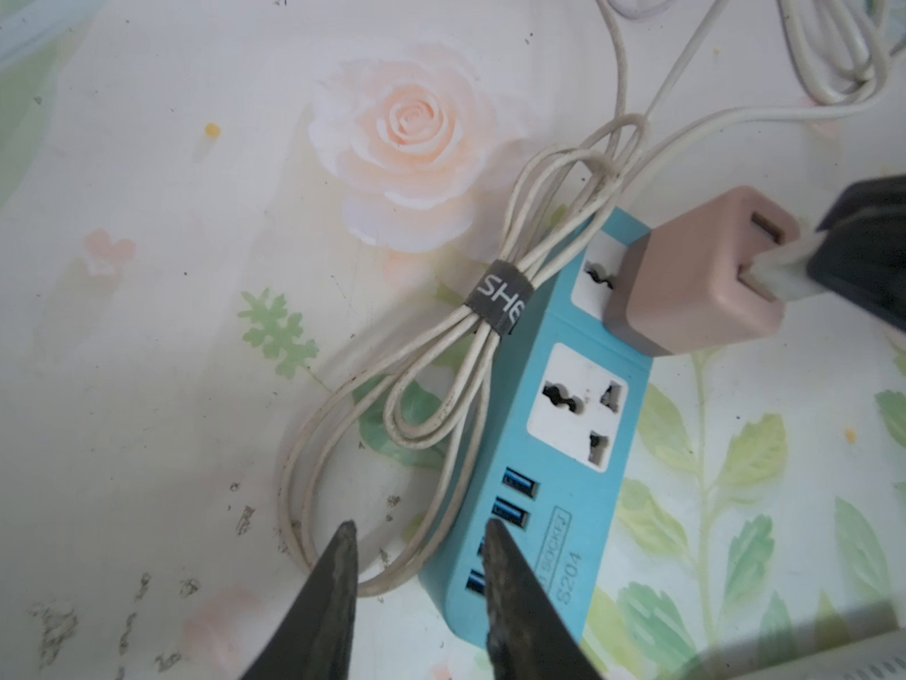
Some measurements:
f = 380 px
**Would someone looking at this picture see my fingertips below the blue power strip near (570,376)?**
Yes.

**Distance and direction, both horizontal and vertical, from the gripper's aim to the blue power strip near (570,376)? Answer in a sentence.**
The move is 53 millimetres right and 10 millimetres up.

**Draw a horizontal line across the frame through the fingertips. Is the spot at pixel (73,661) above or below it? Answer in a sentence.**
In the frame, the spot at pixel (73,661) is below the fingertips.

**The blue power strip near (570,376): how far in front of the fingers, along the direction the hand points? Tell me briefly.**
55 millimetres ahead.

